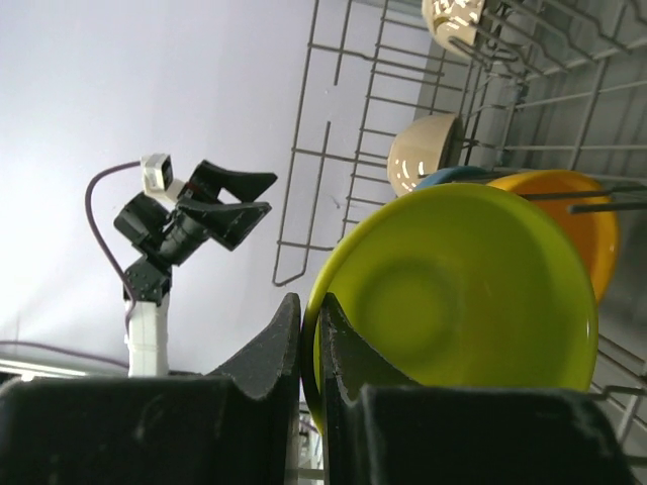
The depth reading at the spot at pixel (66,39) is 87 centimetres.
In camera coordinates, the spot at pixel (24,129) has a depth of 91 centimetres.
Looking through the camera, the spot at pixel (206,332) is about 104 centimetres away.
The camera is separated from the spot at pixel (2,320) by 100 centimetres.
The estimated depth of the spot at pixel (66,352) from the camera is 103 centimetres.
